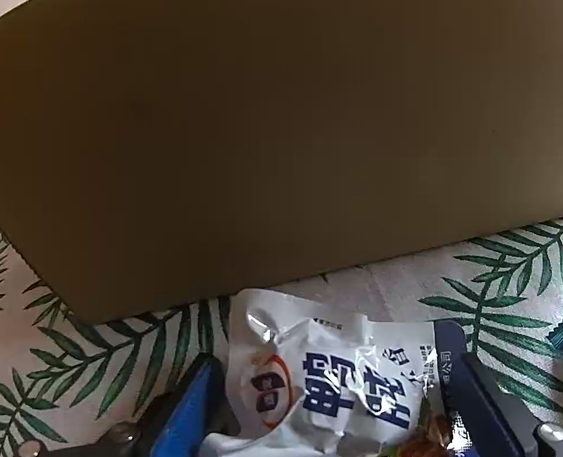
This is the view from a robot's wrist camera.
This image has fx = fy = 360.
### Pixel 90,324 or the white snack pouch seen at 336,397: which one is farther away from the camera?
Pixel 90,324.

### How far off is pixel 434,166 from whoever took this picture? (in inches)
About 4.2 inches.

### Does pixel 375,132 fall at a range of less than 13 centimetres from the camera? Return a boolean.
True

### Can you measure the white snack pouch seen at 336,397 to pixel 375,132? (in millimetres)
About 72 millimetres.

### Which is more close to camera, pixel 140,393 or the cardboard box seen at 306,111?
The cardboard box seen at 306,111.

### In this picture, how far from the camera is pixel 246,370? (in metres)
About 0.096 metres.

